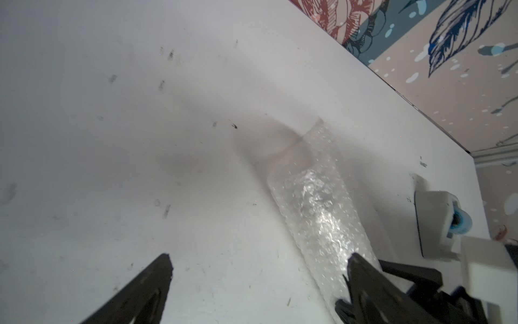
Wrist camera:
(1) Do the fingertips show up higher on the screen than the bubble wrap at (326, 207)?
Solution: No.
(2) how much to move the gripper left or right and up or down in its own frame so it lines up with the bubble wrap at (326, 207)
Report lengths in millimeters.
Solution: Move 64 mm to the right and 27 mm down.
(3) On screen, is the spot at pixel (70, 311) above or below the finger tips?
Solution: The spot at pixel (70, 311) appears below the finger tips in the frame.
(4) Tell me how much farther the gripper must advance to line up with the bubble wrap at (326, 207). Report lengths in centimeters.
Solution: Approximately 6.9 cm.
